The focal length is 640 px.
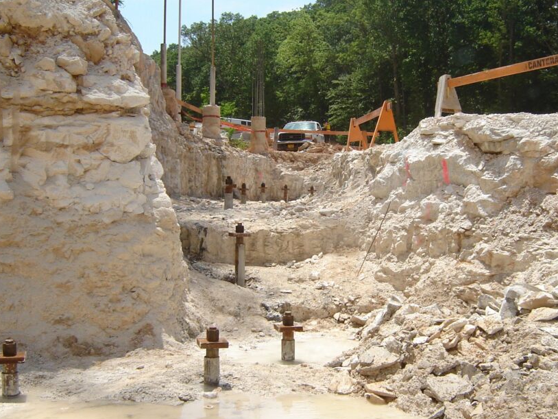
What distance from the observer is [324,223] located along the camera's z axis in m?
12.4

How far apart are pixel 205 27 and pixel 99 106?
3972 centimetres

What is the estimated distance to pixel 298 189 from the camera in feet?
65.4

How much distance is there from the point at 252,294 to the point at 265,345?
5.78 feet

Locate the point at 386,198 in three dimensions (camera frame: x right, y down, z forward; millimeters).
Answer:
(2004, -202, 11870)

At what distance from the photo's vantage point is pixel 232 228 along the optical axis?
12.0 metres

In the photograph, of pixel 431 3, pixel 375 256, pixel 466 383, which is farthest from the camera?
pixel 431 3

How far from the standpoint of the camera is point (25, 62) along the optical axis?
8080mm

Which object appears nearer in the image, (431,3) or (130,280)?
(130,280)

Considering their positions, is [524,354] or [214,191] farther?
[214,191]

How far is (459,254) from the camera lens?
32.4 ft

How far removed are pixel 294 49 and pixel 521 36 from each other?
16799 mm

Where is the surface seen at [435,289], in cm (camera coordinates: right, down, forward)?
(239, 121, 969)

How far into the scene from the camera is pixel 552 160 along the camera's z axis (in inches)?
364

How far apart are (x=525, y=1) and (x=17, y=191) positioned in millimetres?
20202

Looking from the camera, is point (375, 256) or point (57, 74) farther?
point (375, 256)

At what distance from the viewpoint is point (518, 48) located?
74.6 ft

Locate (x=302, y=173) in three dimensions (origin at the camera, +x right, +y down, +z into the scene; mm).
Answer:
(754, -1153, 20414)

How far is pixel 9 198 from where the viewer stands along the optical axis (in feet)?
25.1

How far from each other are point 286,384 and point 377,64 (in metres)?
23.4

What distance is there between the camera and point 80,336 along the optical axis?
7.40m

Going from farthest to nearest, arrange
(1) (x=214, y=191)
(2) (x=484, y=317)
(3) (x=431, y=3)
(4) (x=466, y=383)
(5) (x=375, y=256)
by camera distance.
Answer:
(3) (x=431, y=3) > (1) (x=214, y=191) > (5) (x=375, y=256) > (2) (x=484, y=317) > (4) (x=466, y=383)

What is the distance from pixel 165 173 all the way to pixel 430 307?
8.15m
